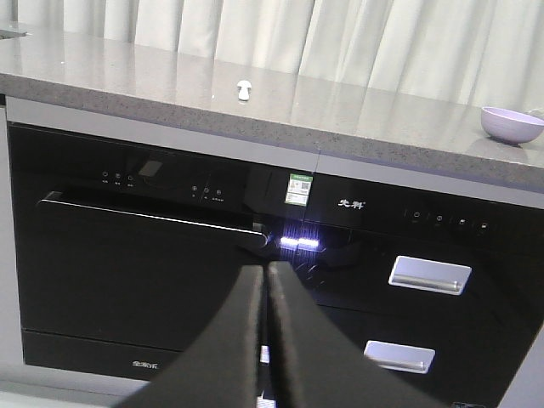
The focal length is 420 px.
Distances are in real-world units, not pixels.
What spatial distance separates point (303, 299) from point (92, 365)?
43.31 inches

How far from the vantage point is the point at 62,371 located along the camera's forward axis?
1.050m

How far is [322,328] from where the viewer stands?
8.5cm

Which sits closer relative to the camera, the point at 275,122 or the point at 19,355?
the point at 275,122

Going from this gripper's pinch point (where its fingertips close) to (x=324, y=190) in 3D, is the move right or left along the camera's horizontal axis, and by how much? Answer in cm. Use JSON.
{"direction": "right", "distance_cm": 12.4}

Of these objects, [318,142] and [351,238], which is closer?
[318,142]

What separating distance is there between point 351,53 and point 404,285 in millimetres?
743

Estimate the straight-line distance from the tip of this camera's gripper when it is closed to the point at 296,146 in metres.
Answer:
0.683

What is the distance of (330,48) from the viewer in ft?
4.351

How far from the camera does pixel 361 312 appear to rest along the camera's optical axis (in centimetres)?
95.4

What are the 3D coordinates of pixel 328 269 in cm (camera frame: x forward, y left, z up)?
(90.9, -14.4, -17.9)

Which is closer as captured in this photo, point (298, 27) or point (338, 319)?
point (338, 319)

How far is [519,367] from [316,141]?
0.760 meters

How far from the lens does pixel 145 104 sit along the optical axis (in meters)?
0.763

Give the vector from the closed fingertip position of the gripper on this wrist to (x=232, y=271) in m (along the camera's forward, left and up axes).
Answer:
(0.791, 0.062, -0.153)

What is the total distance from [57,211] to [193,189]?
0.890ft

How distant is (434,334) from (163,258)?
0.635 meters

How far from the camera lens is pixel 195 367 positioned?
0.070 m

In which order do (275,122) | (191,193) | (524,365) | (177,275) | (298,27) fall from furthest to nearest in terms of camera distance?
1. (298,27)
2. (524,365)
3. (177,275)
4. (191,193)
5. (275,122)

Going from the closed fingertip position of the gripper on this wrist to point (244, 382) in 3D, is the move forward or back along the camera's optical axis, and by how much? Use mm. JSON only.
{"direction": "back", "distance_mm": 55}

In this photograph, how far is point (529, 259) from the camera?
2.912 feet

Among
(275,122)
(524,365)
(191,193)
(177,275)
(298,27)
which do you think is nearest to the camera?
(275,122)

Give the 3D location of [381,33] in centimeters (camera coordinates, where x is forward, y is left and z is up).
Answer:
(131.0, -36.9, 47.2)

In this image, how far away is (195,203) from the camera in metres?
0.851

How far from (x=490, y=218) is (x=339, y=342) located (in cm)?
89.0

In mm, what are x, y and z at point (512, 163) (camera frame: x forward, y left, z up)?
(784, -463, 43)

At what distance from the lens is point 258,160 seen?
0.810 metres
